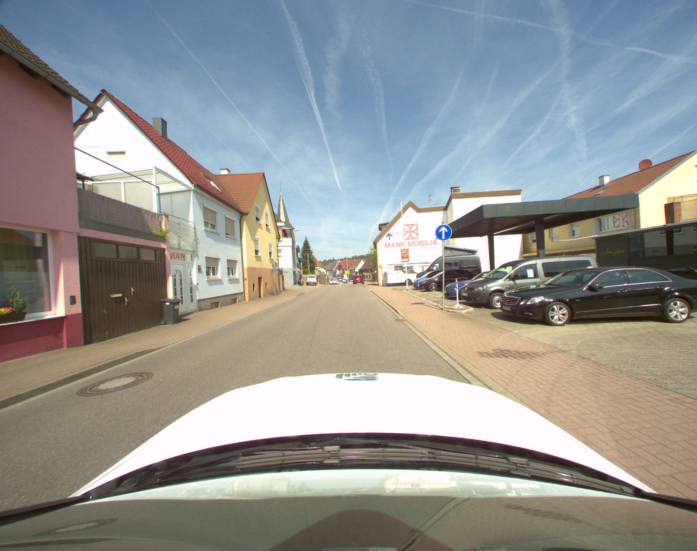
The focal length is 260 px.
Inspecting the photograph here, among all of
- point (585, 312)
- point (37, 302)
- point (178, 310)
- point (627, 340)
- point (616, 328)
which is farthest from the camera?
point (178, 310)

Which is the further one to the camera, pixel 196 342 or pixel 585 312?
pixel 585 312

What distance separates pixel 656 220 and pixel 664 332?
1709 cm

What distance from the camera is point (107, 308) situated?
741cm

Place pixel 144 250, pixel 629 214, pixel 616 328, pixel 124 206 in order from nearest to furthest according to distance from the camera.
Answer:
pixel 616 328, pixel 124 206, pixel 144 250, pixel 629 214

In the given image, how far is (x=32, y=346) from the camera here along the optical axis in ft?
18.3

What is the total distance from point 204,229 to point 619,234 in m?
24.3

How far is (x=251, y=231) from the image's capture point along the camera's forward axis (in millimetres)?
19464

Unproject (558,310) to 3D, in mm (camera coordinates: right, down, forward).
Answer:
(5884, 1025, 7464)

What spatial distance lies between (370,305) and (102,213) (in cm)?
1044

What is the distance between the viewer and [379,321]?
865 cm

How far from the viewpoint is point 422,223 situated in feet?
108

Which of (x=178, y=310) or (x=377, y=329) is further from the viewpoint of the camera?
(x=178, y=310)

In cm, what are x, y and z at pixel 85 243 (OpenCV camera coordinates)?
(-704, -79, 686)

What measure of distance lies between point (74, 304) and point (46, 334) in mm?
832

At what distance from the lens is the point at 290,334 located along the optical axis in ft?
22.7

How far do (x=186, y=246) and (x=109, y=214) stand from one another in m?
4.17

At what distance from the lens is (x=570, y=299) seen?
23.8ft

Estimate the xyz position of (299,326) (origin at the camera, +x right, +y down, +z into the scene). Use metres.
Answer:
(-1.67, 1.59, 8.04)

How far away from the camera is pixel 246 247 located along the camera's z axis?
18.5 meters

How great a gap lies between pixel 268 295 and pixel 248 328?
1500 centimetres

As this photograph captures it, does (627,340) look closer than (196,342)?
Yes

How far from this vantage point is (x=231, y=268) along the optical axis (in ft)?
55.3
